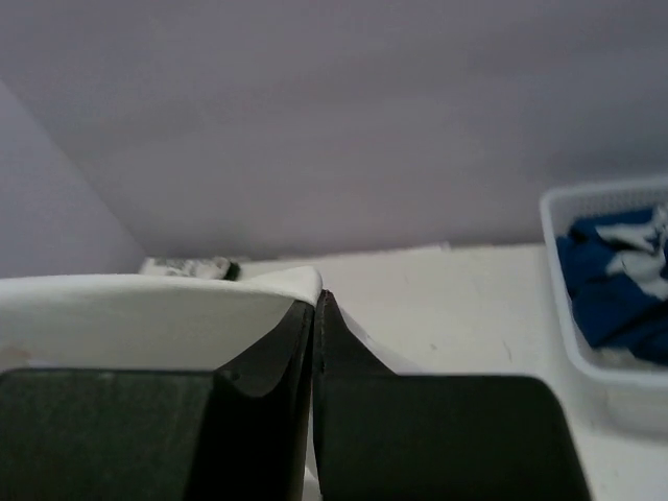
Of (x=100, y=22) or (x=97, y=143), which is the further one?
(x=97, y=143)

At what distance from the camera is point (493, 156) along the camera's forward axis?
657mm

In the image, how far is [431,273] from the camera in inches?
29.90

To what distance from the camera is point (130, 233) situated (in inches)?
40.83

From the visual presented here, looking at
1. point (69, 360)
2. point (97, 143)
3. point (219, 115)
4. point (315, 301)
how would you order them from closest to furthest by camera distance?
point (315, 301) < point (69, 360) < point (219, 115) < point (97, 143)

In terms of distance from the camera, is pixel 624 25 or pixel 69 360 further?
pixel 624 25

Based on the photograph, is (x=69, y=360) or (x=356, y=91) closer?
(x=69, y=360)

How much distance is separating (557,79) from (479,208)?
0.243 meters

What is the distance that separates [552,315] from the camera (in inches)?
24.49

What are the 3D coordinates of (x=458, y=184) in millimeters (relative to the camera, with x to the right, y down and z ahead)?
(216, -126, 709)

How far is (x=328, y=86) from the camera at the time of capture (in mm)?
638

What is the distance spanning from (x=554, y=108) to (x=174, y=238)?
0.850 m

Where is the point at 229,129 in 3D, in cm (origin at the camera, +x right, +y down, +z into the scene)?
(-19.1, -23.0, 74.0)

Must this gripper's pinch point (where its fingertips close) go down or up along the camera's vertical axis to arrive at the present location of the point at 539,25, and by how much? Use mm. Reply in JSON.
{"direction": "up", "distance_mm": 310}

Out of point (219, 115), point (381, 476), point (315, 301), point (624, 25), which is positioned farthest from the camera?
point (219, 115)

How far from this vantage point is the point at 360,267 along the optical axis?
83.0 centimetres

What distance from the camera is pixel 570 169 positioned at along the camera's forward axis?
2.106ft

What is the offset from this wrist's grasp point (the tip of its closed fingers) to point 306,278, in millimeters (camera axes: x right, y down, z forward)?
(-4, -8, 6)

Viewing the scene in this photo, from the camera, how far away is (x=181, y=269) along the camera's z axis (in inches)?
37.05

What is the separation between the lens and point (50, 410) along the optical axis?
0.104ft

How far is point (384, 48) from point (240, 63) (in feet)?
0.754

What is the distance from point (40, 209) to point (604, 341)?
1.017m

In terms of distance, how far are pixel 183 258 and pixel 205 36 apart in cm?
59.4

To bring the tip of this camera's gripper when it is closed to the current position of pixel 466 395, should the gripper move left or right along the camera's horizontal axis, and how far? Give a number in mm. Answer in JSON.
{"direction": "right", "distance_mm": 17}

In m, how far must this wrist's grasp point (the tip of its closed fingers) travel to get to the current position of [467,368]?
0.520

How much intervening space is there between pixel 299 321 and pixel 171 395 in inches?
3.10

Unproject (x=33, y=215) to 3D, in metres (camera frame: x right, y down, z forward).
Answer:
(-0.610, -0.084, 0.820)
